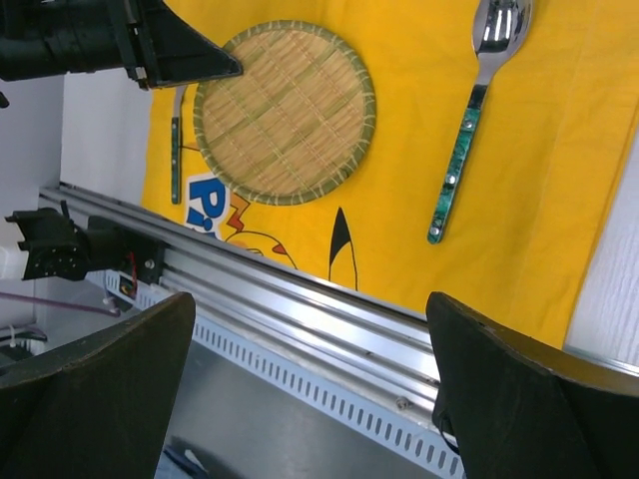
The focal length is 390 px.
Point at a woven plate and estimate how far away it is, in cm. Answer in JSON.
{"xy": [285, 129], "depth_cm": 40.7}
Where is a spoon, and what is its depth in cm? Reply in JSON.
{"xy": [502, 20], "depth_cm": 28.8}
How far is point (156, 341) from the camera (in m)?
0.112
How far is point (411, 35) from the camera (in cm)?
34.3
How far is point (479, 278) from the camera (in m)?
0.328
